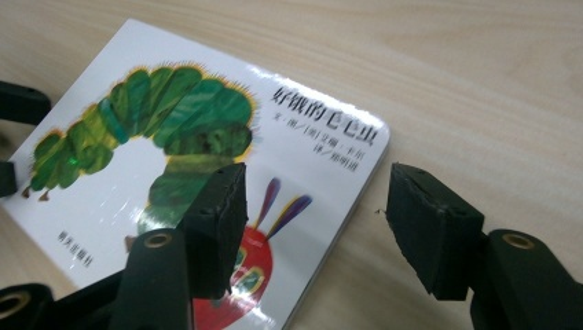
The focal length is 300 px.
the point at (257, 246) depth (from camera) (inches) ... 5
the point at (25, 197) distance from lens (inches) ... 6
closer to camera (the point at (58, 215) vs the point at (571, 138)) ... point at (571, 138)
depth to the point at (549, 47) (inches) ... 5
farthest of the point at (305, 142) and the point at (105, 297) ... point at (305, 142)
distance from the point at (571, 138) to the point at (257, 246) (inches) ... 5
true distance the point at (105, 297) to the point at (305, 142) (inches) ... 4
